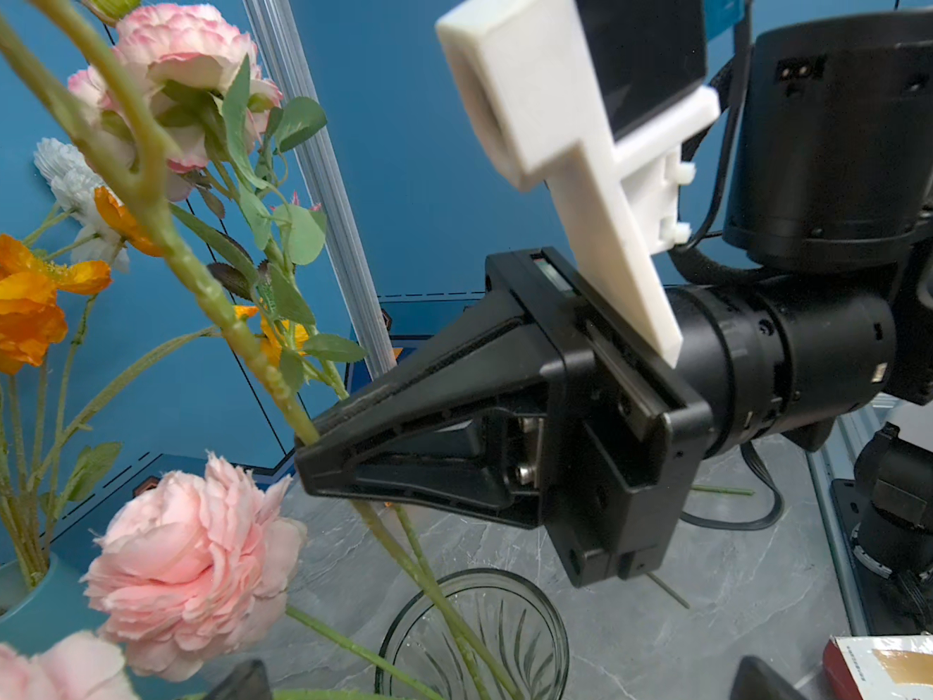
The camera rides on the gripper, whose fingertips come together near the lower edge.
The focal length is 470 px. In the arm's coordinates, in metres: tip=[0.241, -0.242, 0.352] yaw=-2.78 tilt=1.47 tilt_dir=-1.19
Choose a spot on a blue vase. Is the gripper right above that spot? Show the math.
Blue vase: at (61, 594)
Where the gripper would land: below the picture
Offset right in the picture ≈ -0.333 m
Offset up in the picture ≈ 0.169 m
Picture right, in the arm's axes = (cos(yaw), sin(yaw)) = (cos(-2.78), sin(-2.78)) = (-0.935, -0.354)
Picture up, in the arm's axes = (-sin(yaw), cos(yaw)) = (0.354, -0.935)
Move = offset right × picture right + offset up × picture up = -0.333 × (-0.935, -0.354) + 0.169 × (0.354, -0.935) = (0.371, -0.040) m
New position = tip + move = (0.241, -0.242) + (0.371, -0.040) = (0.612, -0.282) m
Length of the move = √(0.371² + (-0.040)²) = 0.373 m
Lined up (within 0.02 m)? 0.373 ≥ 0.02, so no
